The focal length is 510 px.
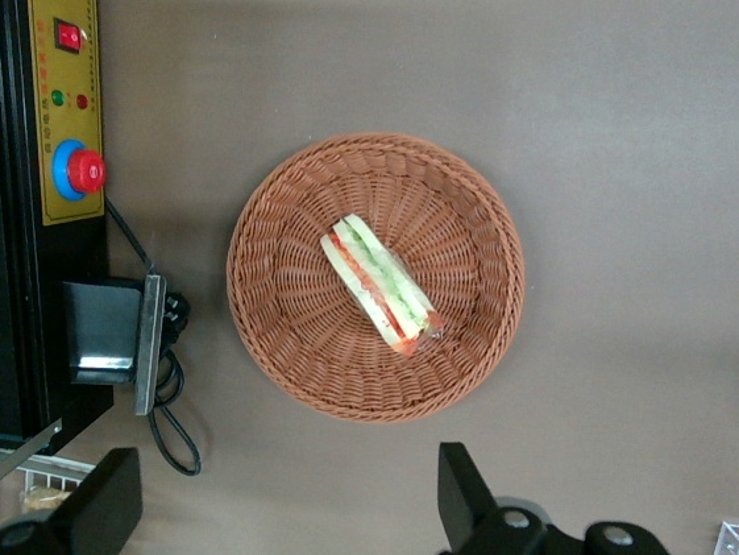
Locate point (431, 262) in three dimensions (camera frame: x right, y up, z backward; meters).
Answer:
(0.064, 0.015, -0.533)

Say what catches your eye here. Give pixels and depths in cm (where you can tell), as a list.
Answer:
- looped cable (185,438)
- round reddish-brown basket (268,328): 54.4 cm
- sandwich (381,284): 46.6 cm

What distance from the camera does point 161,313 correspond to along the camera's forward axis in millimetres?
510

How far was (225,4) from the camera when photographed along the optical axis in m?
0.507

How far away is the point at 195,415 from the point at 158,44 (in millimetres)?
419

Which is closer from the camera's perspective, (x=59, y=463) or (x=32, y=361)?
(x=32, y=361)

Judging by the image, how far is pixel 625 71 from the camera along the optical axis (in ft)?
1.615

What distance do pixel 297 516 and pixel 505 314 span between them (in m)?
0.370

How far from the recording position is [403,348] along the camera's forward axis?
0.447 metres

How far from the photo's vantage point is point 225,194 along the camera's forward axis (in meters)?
0.550

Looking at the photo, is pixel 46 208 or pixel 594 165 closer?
pixel 46 208

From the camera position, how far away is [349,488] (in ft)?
2.033

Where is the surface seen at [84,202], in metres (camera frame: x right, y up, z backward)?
(-0.291, 0.077, -0.515)

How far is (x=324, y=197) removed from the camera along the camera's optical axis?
20.81 inches

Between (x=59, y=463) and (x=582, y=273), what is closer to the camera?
(x=582, y=273)

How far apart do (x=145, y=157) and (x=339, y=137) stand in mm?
226

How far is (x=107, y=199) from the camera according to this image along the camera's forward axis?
560mm

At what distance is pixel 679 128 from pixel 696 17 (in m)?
0.099
